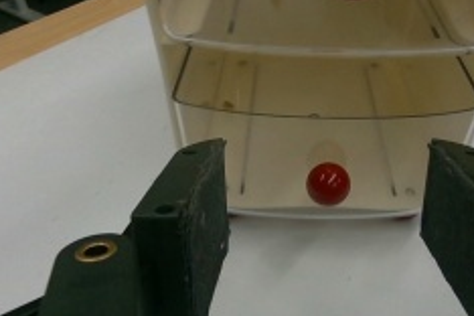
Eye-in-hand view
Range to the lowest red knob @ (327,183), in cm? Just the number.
17.5
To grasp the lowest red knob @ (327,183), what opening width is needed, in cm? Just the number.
1.7
